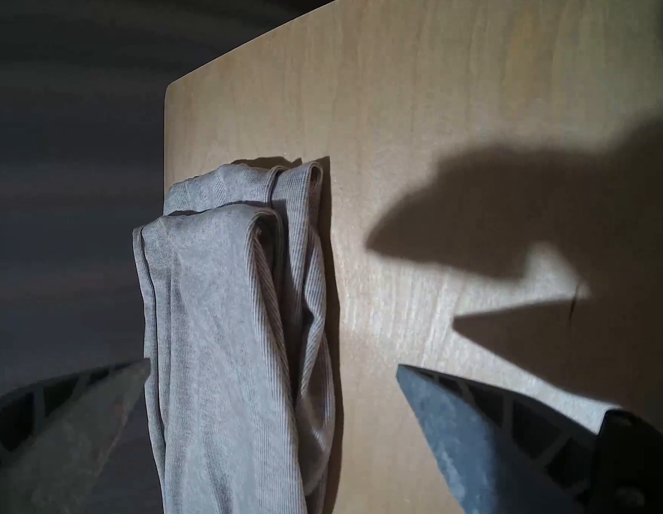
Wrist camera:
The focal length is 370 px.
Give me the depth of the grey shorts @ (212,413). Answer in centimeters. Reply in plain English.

Roughly 28.9cm from the viewpoint.

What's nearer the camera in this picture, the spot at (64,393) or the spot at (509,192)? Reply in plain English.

The nearer one is the spot at (64,393).

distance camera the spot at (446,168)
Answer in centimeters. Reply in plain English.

The spot at (446,168) sits about 14.3cm away.

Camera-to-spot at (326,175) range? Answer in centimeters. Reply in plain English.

The camera is 19.2cm from the spot at (326,175).

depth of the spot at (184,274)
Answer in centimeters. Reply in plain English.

31.3cm from the camera.

